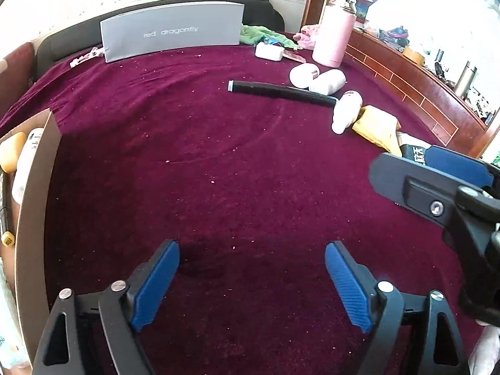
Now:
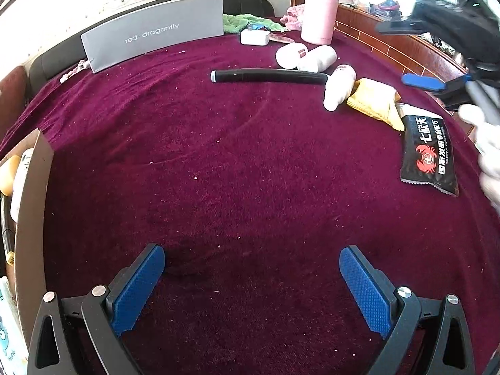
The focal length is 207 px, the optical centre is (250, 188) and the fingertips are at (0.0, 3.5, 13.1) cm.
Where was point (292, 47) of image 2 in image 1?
[306, 67]
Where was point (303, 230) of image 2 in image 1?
[309, 239]
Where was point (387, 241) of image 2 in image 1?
[380, 256]
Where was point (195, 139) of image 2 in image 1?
[212, 144]
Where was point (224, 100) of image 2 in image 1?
[240, 111]
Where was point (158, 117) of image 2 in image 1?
[176, 117]
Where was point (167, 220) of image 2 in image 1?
[183, 218]
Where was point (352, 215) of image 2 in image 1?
[351, 230]
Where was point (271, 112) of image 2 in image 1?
[284, 128]
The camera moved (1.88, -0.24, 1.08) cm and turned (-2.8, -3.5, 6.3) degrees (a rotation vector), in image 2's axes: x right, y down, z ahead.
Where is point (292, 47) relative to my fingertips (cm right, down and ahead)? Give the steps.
Match in image 1: (306, 67)
Lens distortion: too large to triangulate
Depth by eye ≈ 22.8 cm
Right of the camera ≈ 5.7 cm
Down from the camera ≈ -19.0 cm
From the fingertips = (right, down, depth) - fingertips = (5.7, -19.0, 22.8) - (0.0, 3.5, 13.1) = (5.7, -22.5, 9.7) cm
Between the fingers? no
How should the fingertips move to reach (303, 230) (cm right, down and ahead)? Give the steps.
Match in image 1: (309, 239)
Lens distortion: small
Without the rotation = (309, 239) rotated by (2.8, 3.5, -6.3) degrees = (327, 222)
Shift in x = 327 - 303 = 24 px
Pixels from centre = 327 - 250 = 77 px
Depth = (focal length · move right - pixels from centre · move ahead) / shift = (207 · 1.88 - 77 · 1.08) / 24 = (389.16 - 83.16) / 24 = 306 / 24 = 12.8 cm
Right of the camera ≈ 3.4 cm
Down from the camera ≈ 2.7 cm
From the fingertips = (right, down, depth) - fingertips = (3.4, 2.7, 12.8) - (0.0, 3.5, 13.1) = (3.4, -0.8, -0.3) cm
Between the fingers? maybe
